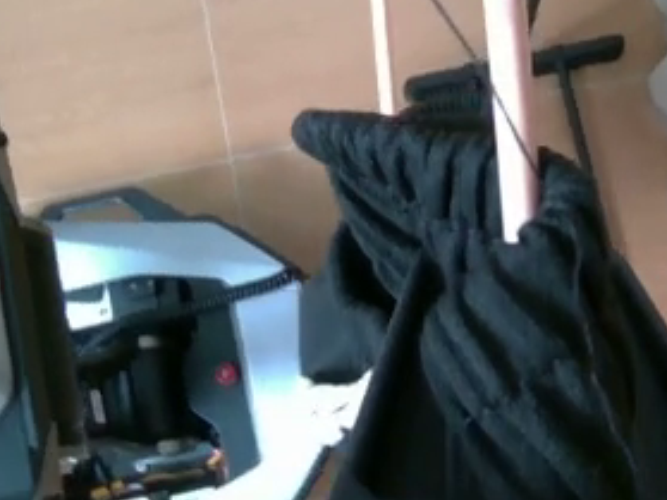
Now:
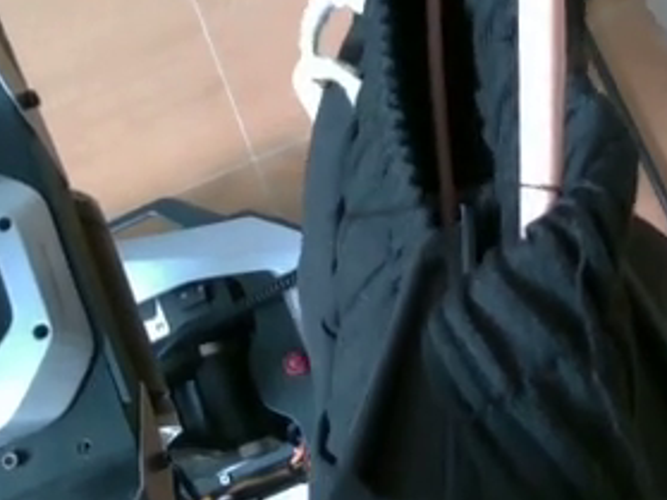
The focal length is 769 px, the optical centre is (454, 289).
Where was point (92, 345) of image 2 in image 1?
[10, 390]
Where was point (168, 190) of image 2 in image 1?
[142, 173]
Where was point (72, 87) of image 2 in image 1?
[66, 53]
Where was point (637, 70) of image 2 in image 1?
[615, 145]
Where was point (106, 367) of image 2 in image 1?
[20, 412]
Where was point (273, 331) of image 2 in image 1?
[213, 338]
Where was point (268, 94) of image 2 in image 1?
[256, 101]
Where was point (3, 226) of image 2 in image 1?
out of view
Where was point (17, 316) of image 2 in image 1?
out of view
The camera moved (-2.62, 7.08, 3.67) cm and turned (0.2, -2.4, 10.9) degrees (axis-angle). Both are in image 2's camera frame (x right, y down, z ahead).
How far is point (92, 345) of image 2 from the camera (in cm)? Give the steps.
Same point in image 1: (10, 390)
Lens distortion: small
Corrected for the turn = (10, 390) rotated by (-0.2, 2.4, -10.9) degrees = (78, 468)
Shift in y = 468 - 345 = 123 px
Pixels from centre = 468 - 289 = 179 px
Depth = (focal length * move down - pixels from centre * move ahead) / shift = (769 * 7.08 - 179 * 3.67) / 123 = (5444.52 - 656.93) / 123 = 4787.59 / 123 = 38.9 cm
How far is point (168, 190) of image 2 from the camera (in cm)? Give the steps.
Same point in image 1: (142, 173)
Lens distortion: small
Corrected for the turn = (142, 173) rotated by (-0.2, 2.4, -10.9) degrees = (163, 235)
Shift in y = 235 - 190 = 45 px
Pixels from centre = 235 - 289 = -54 px
Depth = (focal length * move down - pixels from centre * move ahead) / shift = (769 * 7.08 - (-54) * 3.67) / 45 = (5444.52 - (-198.18)) / 45 = 5642.7 / 45 = 125.4 cm
